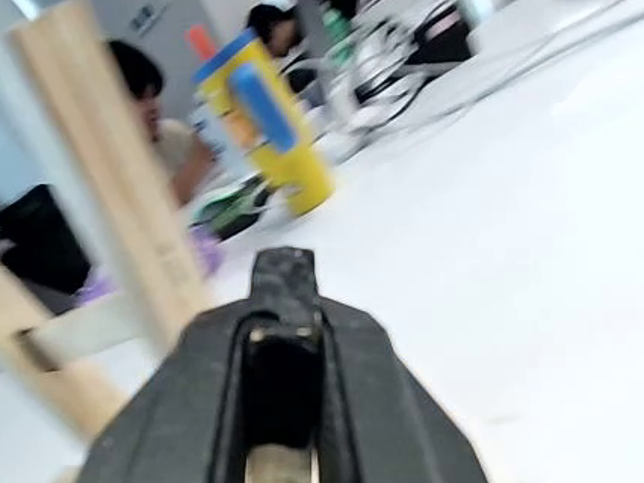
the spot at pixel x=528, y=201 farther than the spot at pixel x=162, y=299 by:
6 inches
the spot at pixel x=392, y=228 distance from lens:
17 inches
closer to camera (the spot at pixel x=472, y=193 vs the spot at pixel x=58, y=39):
The spot at pixel x=58, y=39
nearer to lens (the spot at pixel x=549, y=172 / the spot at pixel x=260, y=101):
The spot at pixel x=549, y=172
